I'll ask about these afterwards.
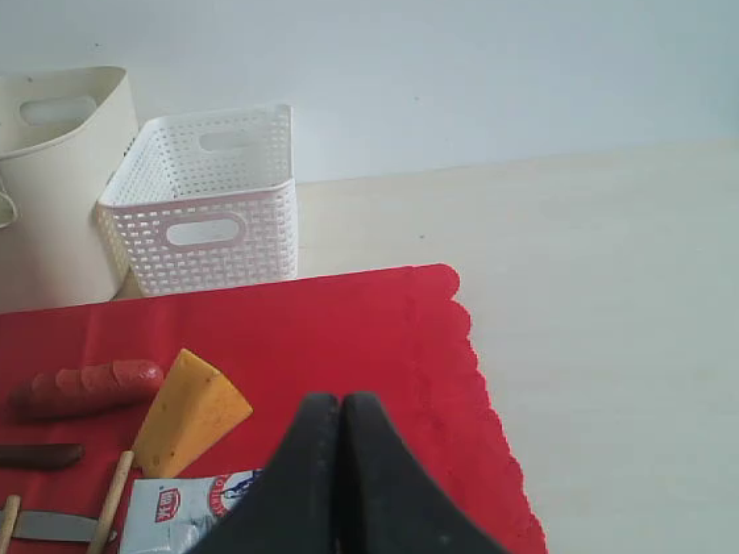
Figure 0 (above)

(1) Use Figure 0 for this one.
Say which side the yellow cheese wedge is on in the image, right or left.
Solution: Left.
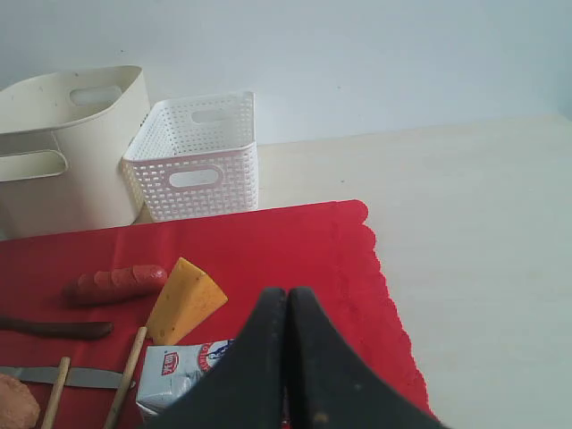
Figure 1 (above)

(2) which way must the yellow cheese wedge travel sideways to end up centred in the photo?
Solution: Right.
